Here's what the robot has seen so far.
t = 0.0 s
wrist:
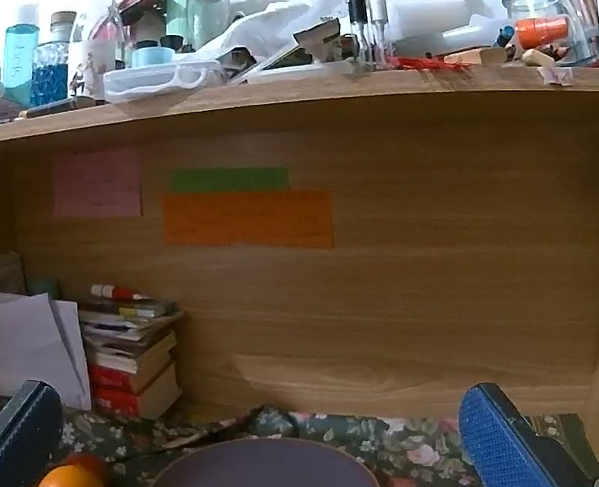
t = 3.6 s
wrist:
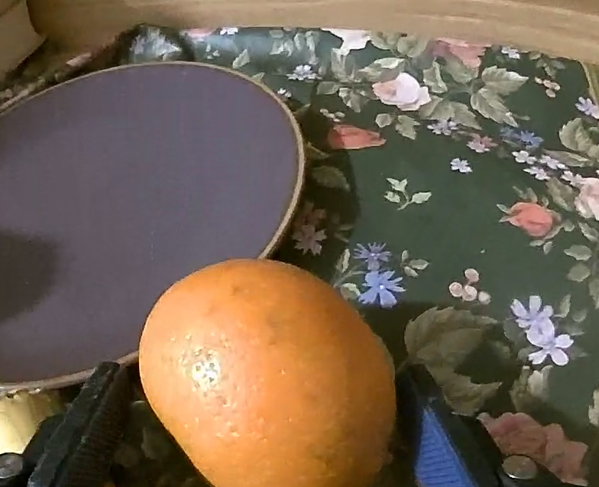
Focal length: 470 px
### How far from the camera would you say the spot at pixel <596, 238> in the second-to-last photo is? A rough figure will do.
~446 mm.

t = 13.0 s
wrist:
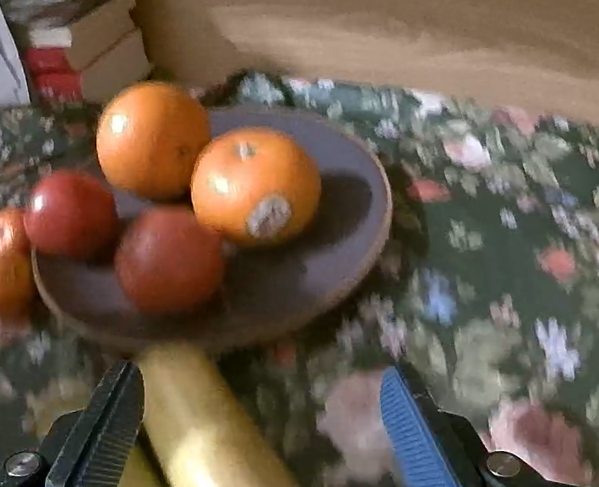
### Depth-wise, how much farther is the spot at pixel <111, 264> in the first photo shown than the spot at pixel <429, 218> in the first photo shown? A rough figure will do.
~100 mm.

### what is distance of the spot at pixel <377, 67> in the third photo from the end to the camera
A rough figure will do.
~284 mm.

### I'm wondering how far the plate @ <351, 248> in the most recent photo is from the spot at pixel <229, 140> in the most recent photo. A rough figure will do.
~80 mm.

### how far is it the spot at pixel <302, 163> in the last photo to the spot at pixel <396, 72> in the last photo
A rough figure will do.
~197 mm.

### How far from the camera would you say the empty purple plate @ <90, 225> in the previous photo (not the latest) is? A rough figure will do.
~181 mm.

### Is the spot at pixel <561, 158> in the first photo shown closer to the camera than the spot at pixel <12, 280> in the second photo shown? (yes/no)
No.

